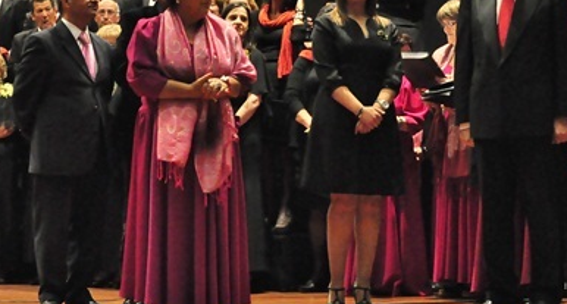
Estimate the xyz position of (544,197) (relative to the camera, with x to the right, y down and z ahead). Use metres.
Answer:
(1.01, 0.18, 5.71)

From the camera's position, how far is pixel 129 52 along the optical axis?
18.5 ft

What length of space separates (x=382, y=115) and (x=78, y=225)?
4.52 ft

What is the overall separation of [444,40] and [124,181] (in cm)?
386

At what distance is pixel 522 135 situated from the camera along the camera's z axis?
223 inches

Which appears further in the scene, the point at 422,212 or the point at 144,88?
the point at 422,212

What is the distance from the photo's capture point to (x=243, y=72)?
5.72m

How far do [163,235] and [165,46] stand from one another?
73 cm

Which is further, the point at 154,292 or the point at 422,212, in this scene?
the point at 422,212

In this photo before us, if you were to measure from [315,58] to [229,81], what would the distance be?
548mm

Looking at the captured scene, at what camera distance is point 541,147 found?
5.70 metres

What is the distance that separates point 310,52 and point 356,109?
3.55ft

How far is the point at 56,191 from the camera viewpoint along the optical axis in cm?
605

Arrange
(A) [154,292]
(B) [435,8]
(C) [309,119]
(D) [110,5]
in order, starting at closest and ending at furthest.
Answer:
1. (A) [154,292]
2. (C) [309,119]
3. (D) [110,5]
4. (B) [435,8]

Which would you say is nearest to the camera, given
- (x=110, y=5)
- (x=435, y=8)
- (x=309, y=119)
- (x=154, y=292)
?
(x=154, y=292)

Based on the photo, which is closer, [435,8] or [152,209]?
[152,209]

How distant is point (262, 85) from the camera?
7197 mm

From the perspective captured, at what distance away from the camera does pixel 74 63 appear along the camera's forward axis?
6045 mm

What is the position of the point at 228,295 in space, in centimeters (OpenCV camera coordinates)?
(-21, 55, 559)

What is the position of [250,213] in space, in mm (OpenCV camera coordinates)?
(-167, 310, 7307)

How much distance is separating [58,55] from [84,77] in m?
0.14

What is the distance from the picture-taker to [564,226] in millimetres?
6485

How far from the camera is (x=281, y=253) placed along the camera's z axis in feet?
24.2
